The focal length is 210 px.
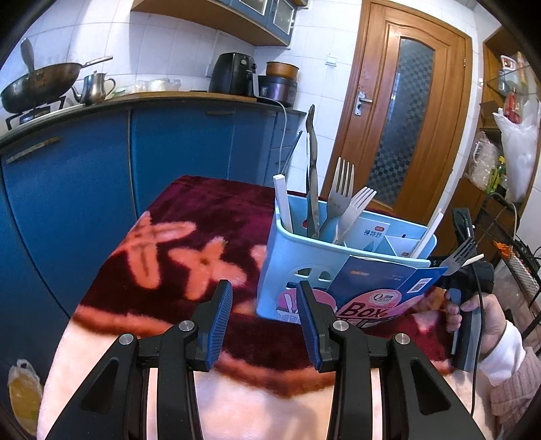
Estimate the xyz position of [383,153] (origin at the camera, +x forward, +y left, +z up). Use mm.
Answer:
(1195, -805, 533)

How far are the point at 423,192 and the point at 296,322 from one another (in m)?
1.470

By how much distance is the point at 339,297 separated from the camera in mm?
160

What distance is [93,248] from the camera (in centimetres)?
45.5

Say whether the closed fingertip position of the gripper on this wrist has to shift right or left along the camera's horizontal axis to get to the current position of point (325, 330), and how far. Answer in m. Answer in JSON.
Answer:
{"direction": "right", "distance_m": 0.024}

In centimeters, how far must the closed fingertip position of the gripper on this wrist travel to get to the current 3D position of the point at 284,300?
5.4

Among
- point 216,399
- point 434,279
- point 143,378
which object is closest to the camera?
point 143,378

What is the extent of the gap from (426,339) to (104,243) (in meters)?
0.767

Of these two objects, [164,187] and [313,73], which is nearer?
[164,187]

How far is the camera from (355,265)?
0.136m

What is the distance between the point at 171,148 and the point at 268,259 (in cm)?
59.0

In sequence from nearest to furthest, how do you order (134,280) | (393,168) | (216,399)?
(216,399) → (134,280) → (393,168)

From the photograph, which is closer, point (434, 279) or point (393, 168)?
point (434, 279)

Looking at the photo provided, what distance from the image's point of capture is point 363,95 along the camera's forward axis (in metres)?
1.070

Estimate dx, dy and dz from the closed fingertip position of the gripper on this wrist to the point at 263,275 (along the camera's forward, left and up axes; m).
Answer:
(0.060, 0.002, -0.006)

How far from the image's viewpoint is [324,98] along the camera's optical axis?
121.4 cm

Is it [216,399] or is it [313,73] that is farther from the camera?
[313,73]

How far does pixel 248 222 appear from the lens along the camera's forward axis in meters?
0.339

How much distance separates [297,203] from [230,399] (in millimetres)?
179

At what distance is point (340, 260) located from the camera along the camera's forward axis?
142 millimetres

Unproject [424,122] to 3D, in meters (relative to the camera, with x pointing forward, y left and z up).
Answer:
(0.932, -1.046, 0.721)

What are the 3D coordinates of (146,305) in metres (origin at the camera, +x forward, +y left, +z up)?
(0.183, 0.125, -0.077)

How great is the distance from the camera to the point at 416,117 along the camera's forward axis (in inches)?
37.67

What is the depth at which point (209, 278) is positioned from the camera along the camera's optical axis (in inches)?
9.26

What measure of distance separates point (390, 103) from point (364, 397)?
5.049 ft

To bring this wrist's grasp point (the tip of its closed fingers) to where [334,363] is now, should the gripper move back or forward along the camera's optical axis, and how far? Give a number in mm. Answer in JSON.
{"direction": "back", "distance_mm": 70}

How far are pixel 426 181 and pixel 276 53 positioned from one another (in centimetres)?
145.5
